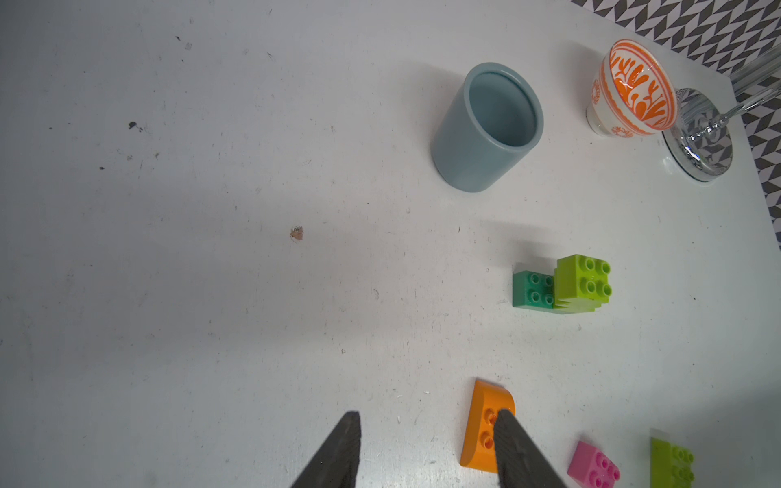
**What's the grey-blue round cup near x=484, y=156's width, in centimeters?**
7.3

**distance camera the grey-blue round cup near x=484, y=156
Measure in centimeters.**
22.5

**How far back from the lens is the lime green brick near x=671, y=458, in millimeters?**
276

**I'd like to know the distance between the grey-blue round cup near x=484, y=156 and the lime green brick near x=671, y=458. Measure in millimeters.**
341

